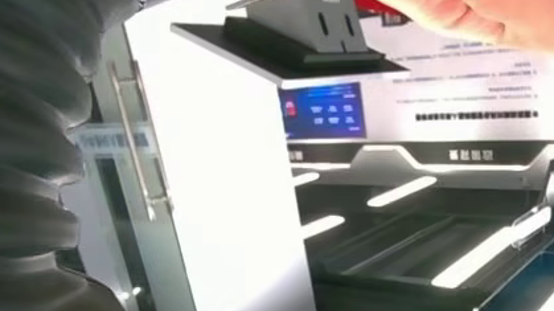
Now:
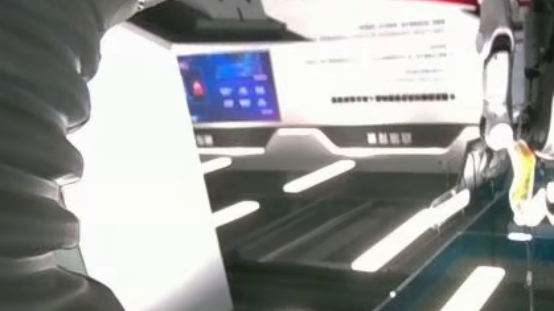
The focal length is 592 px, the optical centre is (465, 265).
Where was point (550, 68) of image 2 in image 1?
out of view
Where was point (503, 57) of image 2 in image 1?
out of view
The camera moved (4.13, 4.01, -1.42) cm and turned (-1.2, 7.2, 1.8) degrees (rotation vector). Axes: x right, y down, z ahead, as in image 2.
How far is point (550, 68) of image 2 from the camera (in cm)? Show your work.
Match in image 1: out of view, so can't triangulate
Estimated depth: about 231.8 cm
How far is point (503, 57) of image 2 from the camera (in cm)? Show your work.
Match in image 1: out of view, so can't triangulate
Estimated depth: about 226.9 cm
